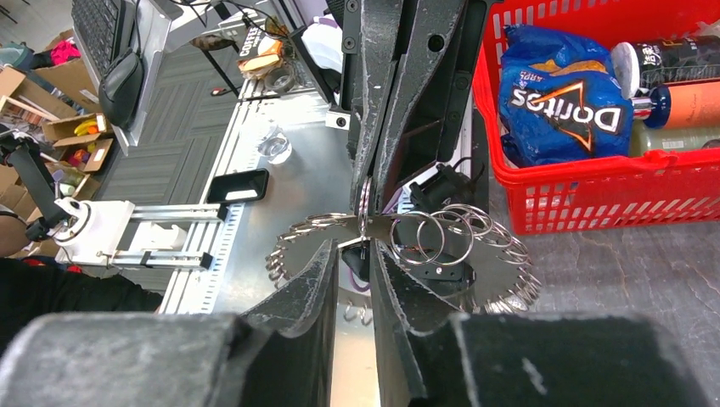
the basket at x=655, y=188 ahead of fingertips along the tool axis:
7.4 inches
lateral correction for the basket at x=655, y=188:
right
